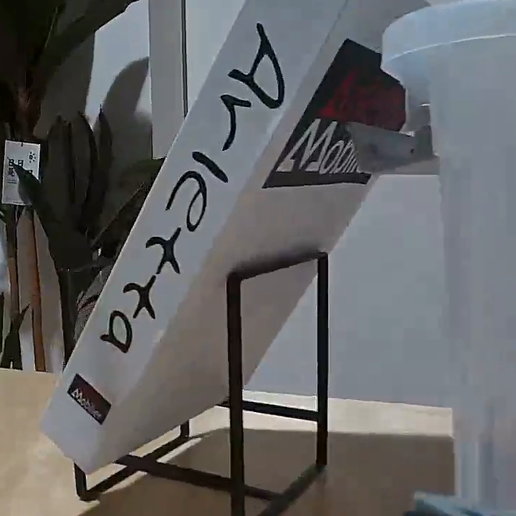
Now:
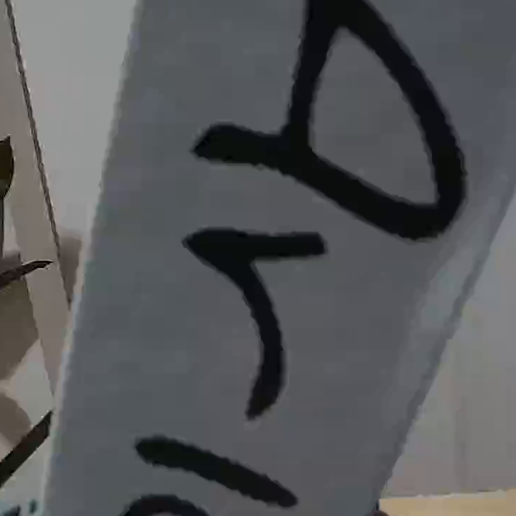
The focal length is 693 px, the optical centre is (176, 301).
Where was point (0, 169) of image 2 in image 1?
[150, 181]
